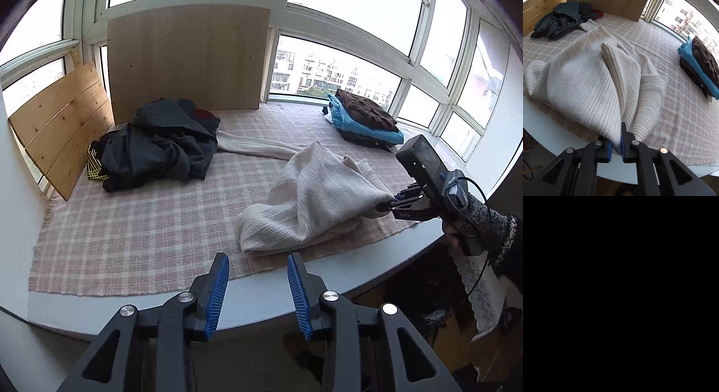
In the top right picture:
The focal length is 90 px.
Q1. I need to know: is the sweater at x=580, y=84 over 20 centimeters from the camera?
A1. Nope.

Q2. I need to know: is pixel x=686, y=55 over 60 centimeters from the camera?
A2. Nope.

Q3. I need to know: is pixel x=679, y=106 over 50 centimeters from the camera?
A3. Nope.

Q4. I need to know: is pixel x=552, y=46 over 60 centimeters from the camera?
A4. Nope.

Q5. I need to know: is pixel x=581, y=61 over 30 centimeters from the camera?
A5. Nope.

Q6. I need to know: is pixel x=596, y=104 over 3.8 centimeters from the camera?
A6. Yep.

